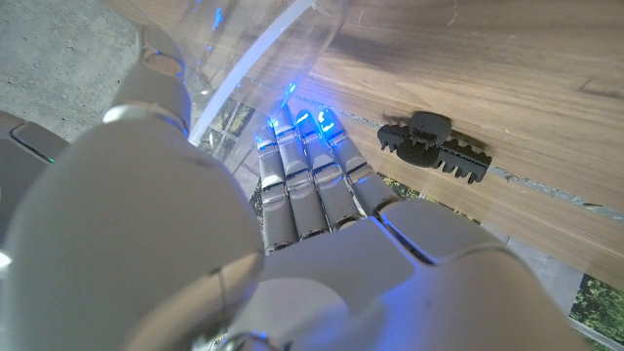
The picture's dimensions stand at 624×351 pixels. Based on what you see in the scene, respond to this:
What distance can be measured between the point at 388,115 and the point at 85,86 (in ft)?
2.685

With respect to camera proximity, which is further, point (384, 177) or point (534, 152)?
point (384, 177)

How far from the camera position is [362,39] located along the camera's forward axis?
0.549 ft

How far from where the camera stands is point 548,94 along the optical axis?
0.123 meters

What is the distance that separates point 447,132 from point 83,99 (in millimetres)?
888

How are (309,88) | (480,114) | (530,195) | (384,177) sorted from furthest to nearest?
(384,177) → (309,88) → (530,195) → (480,114)

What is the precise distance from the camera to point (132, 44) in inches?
25.20

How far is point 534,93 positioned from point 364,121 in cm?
18.7

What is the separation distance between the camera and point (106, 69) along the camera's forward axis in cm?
62.7

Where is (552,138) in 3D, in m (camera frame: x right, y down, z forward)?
(0.168, -0.026, 0.149)

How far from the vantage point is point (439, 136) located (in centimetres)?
19.8

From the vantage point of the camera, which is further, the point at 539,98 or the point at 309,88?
the point at 309,88

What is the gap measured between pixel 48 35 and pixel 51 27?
0.062 feet

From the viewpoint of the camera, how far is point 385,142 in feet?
0.826

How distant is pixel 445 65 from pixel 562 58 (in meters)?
0.054

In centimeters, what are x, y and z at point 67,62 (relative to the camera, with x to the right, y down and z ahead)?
(-62.6, -28.3, 57.1)

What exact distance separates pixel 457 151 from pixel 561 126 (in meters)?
0.065

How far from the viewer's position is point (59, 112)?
598mm

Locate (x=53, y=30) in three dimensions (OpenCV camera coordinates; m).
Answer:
(-0.625, -0.339, 0.538)

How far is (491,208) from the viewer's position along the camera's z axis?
0.325 m

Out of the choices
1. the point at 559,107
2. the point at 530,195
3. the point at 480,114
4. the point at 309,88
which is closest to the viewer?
the point at 559,107

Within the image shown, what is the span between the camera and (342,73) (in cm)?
22.7

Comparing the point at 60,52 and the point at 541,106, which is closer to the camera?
the point at 541,106
